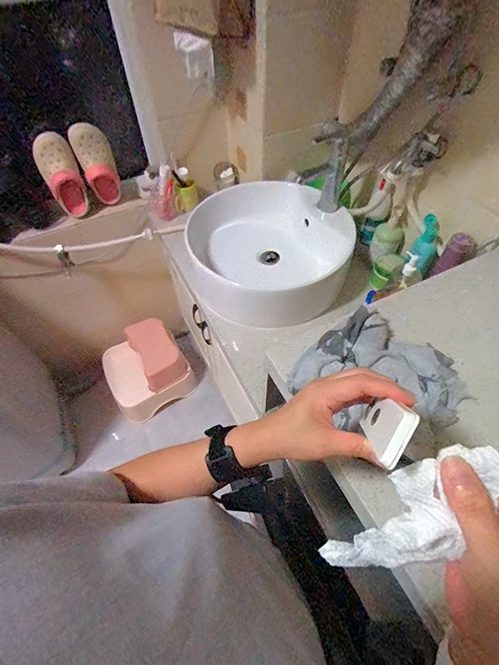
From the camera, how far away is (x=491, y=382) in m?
0.51

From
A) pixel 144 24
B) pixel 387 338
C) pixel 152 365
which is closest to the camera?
pixel 387 338

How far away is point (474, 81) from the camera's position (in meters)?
0.65

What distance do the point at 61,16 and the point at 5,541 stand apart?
47.33 inches

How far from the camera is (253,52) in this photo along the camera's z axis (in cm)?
86.7

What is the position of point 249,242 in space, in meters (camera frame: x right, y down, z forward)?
(0.000, -0.276, 1.024)

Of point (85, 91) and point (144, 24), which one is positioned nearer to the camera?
point (144, 24)

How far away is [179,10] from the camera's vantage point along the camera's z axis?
83.6 cm

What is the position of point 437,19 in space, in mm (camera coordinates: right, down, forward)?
(350, -583, 628)

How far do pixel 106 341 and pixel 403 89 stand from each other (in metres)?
1.53

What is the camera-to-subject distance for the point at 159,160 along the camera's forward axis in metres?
1.19

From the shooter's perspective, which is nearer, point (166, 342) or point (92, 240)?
point (92, 240)

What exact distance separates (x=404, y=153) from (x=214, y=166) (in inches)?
27.83

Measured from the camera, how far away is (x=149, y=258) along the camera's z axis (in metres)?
1.40

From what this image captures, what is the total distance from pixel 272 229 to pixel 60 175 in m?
0.69

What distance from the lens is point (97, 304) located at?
148.5 centimetres

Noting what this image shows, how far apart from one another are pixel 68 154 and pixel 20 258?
0.37 m

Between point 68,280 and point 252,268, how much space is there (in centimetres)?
76.4

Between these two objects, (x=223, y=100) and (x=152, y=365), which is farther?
(x=152, y=365)

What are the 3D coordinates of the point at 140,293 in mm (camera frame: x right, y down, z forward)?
(-502, -177, 1540)

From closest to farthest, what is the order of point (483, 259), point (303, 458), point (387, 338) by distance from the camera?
point (303, 458)
point (387, 338)
point (483, 259)

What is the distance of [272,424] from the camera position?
1.016ft

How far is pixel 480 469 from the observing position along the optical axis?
0.637 ft
